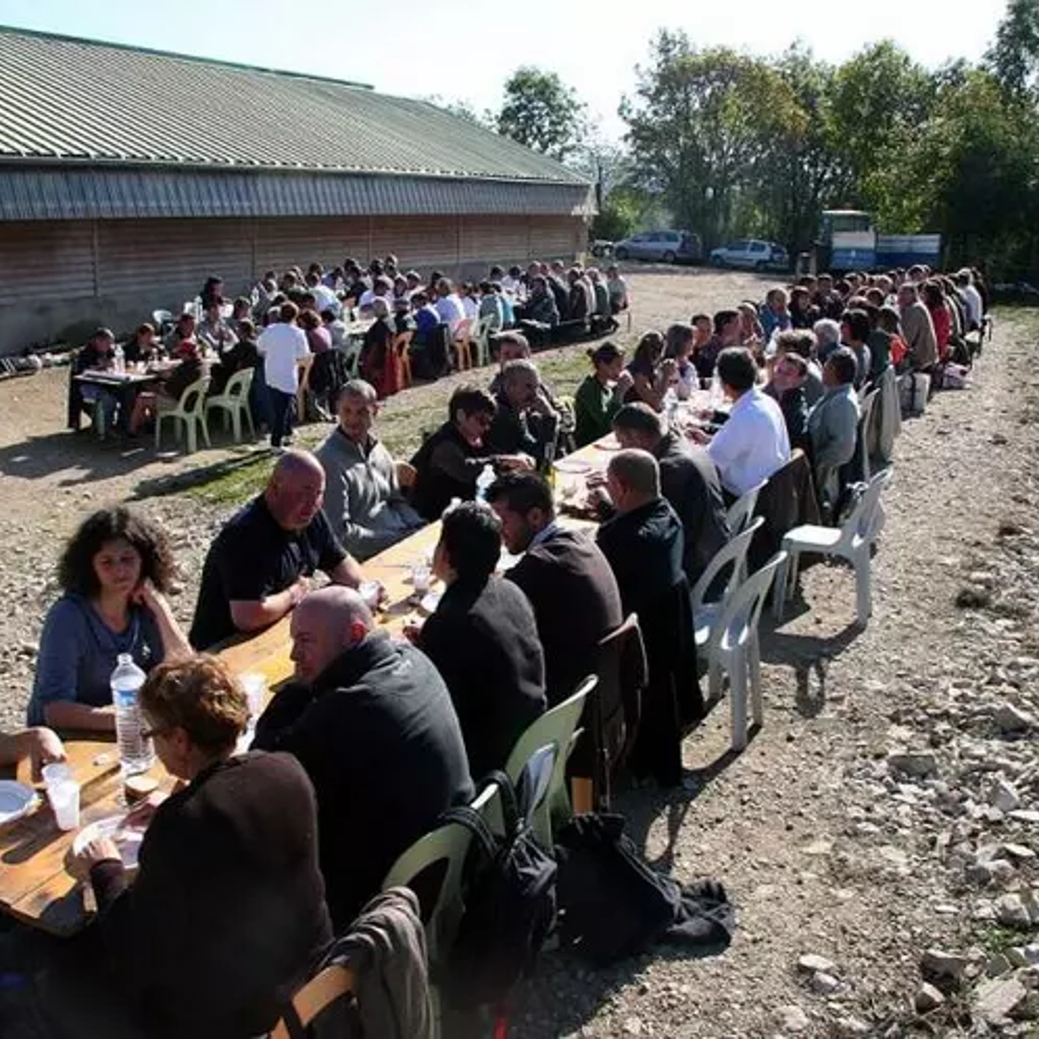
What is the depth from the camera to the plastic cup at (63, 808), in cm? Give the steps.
Edges: (67, 779), (67, 831)
Real span across the view ≈ 14.5 cm
Span in the image = 831 - 779 = 52 px
Focal length ≈ 1190 px
Depth = focal length * real span / span in the image = 1190 * 14.5 / 52 = 331.8 cm
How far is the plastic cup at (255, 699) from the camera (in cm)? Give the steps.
Edges: (244, 673), (256, 721)
Real span across the view ≈ 17.8 cm
Span in the image = sqrt((256 - 244)^2 + (721 - 673)^2) = 49 px
Depth = focal length * real span / span in the image = 1190 * 17.8 / 49 = 432.3 cm
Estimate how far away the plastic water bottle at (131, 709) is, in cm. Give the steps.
Edges: (124, 652), (136, 775)
Real span across the view ≈ 38.0 cm
Span in the image = sqrt((136 - 124)^2 + (775 - 652)^2) = 124 px
Depth = focal length * real span / span in the image = 1190 * 38.0 / 124 = 364.7 cm
